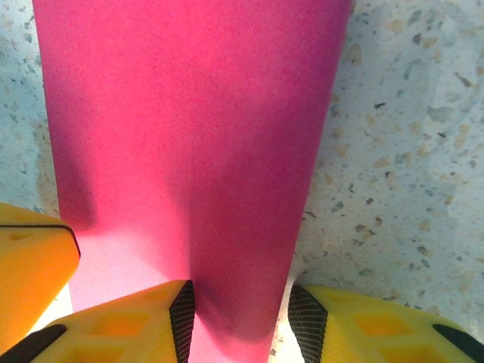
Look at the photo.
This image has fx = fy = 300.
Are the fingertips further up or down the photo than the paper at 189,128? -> down
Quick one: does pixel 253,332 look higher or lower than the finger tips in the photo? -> lower
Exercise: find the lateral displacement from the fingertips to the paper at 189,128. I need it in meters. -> 0.016 m to the left
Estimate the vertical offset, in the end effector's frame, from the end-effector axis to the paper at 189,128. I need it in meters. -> 0.050 m up
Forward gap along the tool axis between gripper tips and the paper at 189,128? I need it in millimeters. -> about 10 mm
